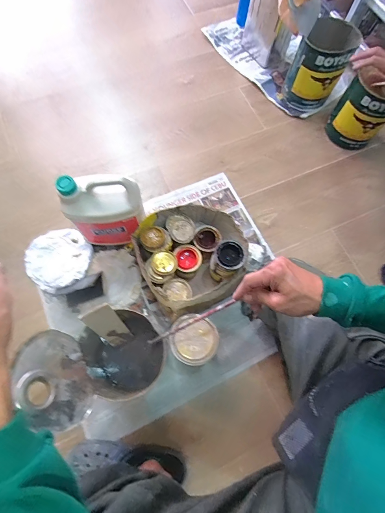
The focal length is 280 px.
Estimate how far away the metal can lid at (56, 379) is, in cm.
46.2
